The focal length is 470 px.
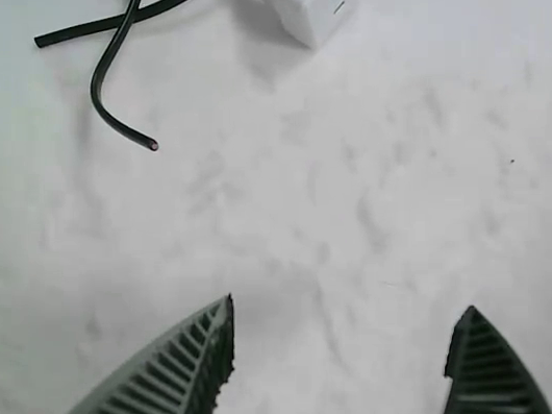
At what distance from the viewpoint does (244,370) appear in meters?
0.17

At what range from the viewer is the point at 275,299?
17.7 centimetres

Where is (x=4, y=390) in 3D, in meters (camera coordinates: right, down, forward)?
(-0.097, 0.065, 0.163)

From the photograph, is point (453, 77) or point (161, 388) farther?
point (453, 77)

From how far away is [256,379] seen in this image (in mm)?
169

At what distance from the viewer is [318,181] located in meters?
0.19

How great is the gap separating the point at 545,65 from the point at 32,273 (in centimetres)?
22.4

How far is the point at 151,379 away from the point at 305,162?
0.388 feet

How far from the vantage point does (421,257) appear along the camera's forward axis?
0.608ft

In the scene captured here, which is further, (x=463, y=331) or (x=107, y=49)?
(x=107, y=49)

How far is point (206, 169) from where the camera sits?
0.19 metres

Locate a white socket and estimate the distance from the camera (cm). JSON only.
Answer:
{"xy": [308, 0], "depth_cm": 18.2}

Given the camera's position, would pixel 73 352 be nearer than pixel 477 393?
No

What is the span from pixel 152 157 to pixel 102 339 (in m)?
0.07

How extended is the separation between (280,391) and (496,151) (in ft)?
0.42

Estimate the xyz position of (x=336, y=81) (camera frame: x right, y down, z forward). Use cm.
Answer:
(2.5, -5.2, 20.2)

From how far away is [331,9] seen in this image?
19.6cm

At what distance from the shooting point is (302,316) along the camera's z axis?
0.18 metres
